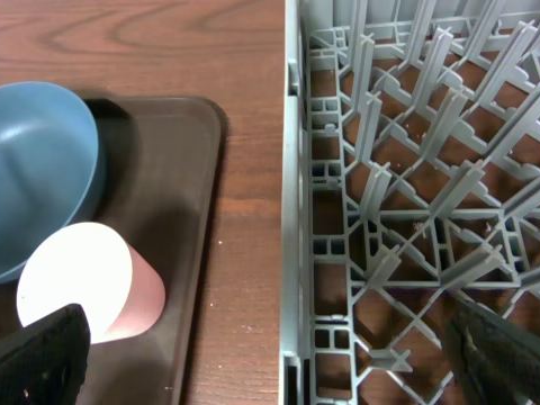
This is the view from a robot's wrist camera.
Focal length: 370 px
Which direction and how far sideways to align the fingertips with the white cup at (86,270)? Left: 4.3in
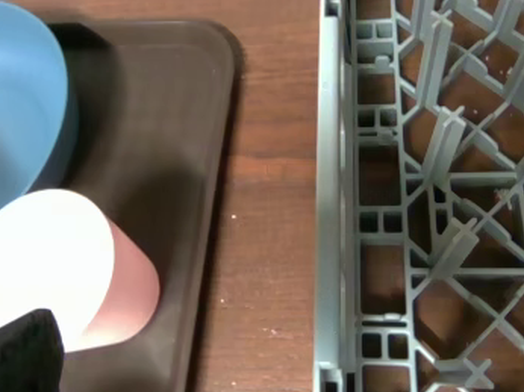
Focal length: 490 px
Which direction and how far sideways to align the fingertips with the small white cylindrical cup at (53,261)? Left: 4.3in
